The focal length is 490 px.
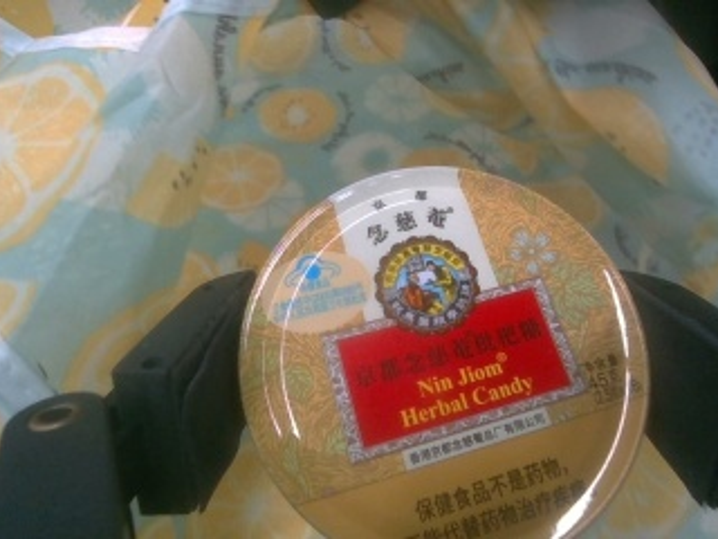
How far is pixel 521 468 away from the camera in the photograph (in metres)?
0.064

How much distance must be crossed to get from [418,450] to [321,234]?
0.109 feet

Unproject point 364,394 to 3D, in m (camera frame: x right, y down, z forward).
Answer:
(0.001, 0.017, 0.067)

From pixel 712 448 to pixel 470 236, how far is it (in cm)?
4.6

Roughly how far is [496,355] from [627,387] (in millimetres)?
19

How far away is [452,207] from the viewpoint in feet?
0.240

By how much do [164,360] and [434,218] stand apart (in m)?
0.042

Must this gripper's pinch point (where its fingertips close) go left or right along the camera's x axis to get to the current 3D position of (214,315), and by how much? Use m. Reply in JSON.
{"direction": "left", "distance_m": 0.039}

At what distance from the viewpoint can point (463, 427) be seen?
0.065 metres

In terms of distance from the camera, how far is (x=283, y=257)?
72mm

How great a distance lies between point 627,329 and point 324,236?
46 mm

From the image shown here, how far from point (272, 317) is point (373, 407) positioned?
0.019 meters

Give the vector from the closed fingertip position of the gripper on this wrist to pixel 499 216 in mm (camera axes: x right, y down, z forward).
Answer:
(5, -16, -39)

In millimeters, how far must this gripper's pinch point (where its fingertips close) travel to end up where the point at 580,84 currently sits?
79

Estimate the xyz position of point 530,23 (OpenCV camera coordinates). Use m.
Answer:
(0.049, -0.070, 0.135)

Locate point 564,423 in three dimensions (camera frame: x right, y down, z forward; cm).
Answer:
(2.8, 2.1, 6.5)

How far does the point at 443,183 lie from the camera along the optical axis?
0.244ft

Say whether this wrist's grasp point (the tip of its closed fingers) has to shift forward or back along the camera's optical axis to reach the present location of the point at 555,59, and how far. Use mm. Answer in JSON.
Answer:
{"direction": "forward", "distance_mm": 22}

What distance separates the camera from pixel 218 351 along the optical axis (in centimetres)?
7.5

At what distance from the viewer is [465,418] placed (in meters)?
0.066

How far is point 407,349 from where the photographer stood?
6.8 cm

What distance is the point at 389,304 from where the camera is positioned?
70 mm
